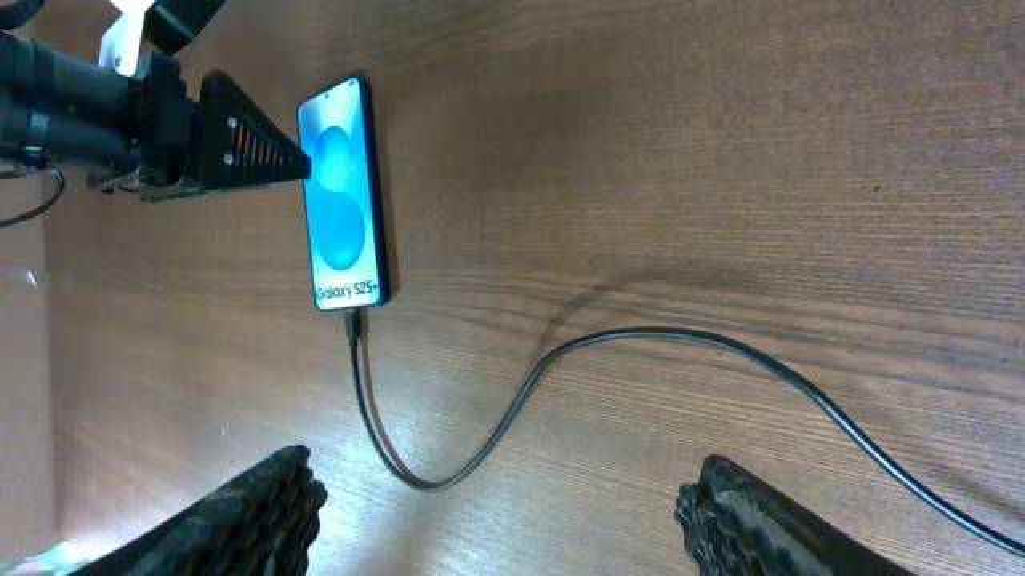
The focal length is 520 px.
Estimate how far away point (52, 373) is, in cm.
74.0
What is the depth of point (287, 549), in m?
0.085
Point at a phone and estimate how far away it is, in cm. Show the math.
Location: (337, 117)
Edges: (332, 89), (353, 307)
Apparent size = sqrt((353 - 332)**2 + (307 - 89)**2) = 219 px
True size ~ 15.6 cm
Distance = focal length * true size / apparent size = 520 * 15.6 / 219 = 37.0 cm
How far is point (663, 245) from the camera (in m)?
0.254
